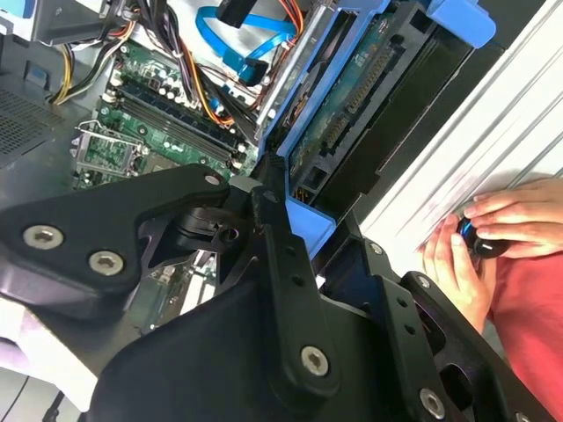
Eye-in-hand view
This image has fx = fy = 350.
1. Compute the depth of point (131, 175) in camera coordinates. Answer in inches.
16.5 in or so.
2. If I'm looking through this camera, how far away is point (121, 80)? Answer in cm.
Depth: 35.3 cm.
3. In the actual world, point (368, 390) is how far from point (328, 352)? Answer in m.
Best guess: 0.014 m.
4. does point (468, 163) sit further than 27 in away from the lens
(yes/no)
No
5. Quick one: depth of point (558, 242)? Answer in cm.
Looks like 39.4 cm.
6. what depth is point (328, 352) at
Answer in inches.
2.6 in.
